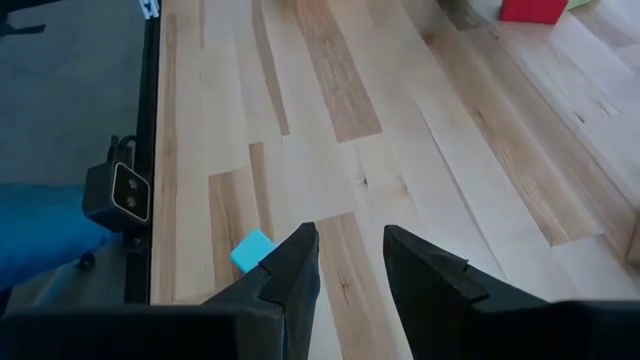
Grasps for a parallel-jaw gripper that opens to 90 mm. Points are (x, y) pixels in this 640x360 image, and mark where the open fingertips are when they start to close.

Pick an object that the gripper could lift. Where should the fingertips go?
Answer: [[244, 282], [272, 236]]

